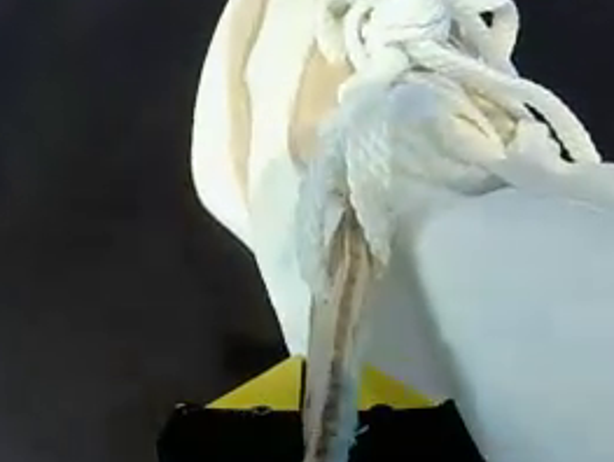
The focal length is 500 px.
So which is further, the spot at 220,390 or the spot at 145,47?
Answer:
the spot at 145,47
Please estimate how far the spot at 110,304 lies from the spot at 29,78. Roughly is fine. Don't use digits.
Answer:
seventeen centimetres
In this picture, how far from the camera is the spot at 43,418? Roughly is fine. Don't use digits.
Answer:
twenty-five centimetres
Tell me the distance from the camera to the spot at 110,304. Roughly is fine. Don't use digits.
Answer:
twenty-five centimetres
Estimate depth: the spot at 143,260. Roughly is fine. Don't use digits.
Answer:
twenty-five centimetres
Please give distance of the spot at 131,80 from the spot at 145,47. Roughly is fine. Don't use digits.
Answer:
two centimetres
Estimate the camera's range to the spot at 29,78. Roughly is fine. Don't use digits.
Answer:
twenty-nine centimetres
Could you check if the spot at 131,80 is closer to the camera than 63 centimetres? Write 1 for yes and 0 for no.
Answer:
1
